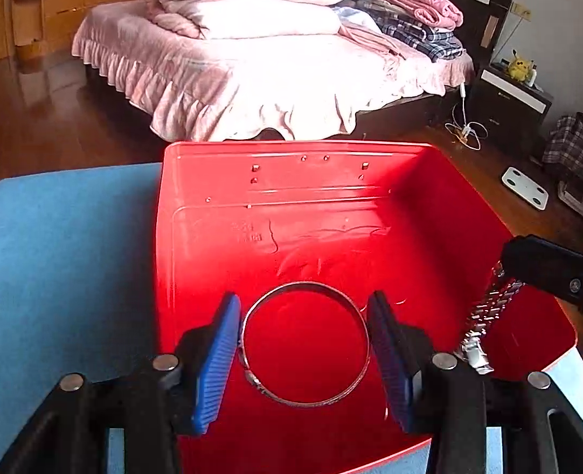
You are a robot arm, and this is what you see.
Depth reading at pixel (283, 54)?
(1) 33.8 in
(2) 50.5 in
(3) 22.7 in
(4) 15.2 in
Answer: 1
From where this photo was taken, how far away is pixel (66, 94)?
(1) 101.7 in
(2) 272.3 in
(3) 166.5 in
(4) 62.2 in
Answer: 4
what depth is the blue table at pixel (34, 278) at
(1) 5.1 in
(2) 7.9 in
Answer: 2
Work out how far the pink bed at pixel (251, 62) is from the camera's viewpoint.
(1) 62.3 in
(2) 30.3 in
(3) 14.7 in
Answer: 2
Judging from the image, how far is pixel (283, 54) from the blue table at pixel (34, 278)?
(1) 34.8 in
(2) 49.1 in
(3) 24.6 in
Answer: 1
